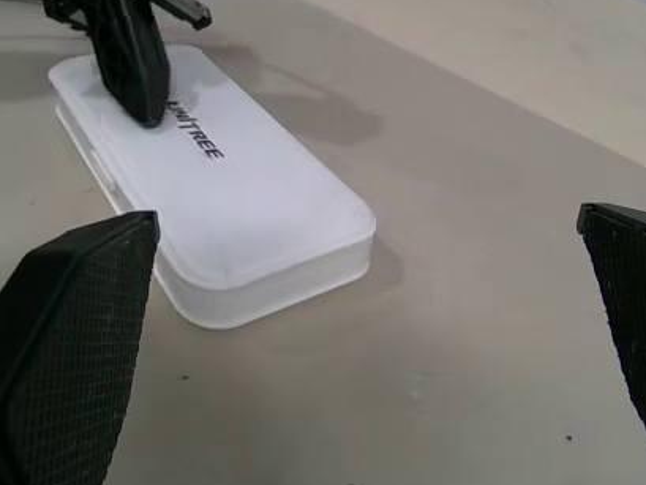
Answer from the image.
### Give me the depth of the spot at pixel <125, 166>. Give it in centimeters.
The distance from the camera to the spot at pixel <125, 166> is 28.5 cm.

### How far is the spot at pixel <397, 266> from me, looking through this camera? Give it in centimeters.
Along the camera's viewing axis, the spot at pixel <397, 266> is 28.5 cm out.

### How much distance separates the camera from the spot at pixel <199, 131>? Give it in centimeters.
In camera coordinates, the spot at pixel <199, 131> has a depth of 31.3 cm.

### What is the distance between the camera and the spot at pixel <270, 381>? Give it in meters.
The estimated depth of the spot at pixel <270, 381> from the camera is 0.227 m.

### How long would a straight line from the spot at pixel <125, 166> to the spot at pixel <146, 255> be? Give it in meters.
Taking depth into account, the spot at pixel <125, 166> and the spot at pixel <146, 255> are 0.201 m apart.

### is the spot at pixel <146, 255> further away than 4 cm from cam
yes

